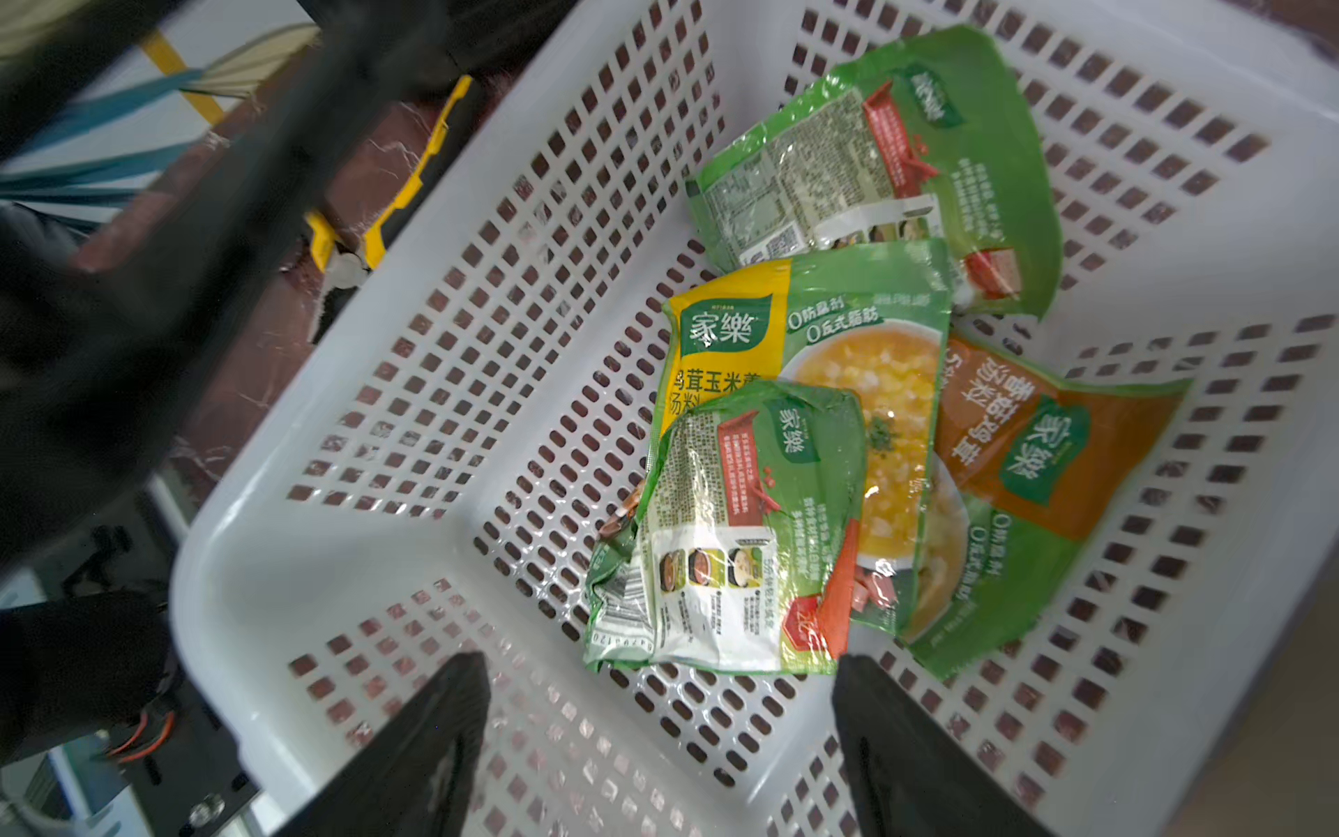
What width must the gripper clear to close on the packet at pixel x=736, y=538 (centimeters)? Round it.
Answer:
Best guess: 10cm.
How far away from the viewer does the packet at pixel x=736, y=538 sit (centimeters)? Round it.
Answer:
It's 21cm away.
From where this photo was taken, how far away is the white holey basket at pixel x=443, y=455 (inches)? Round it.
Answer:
Estimated at 9in.
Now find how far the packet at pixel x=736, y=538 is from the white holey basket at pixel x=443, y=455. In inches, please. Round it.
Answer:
It's about 6in.
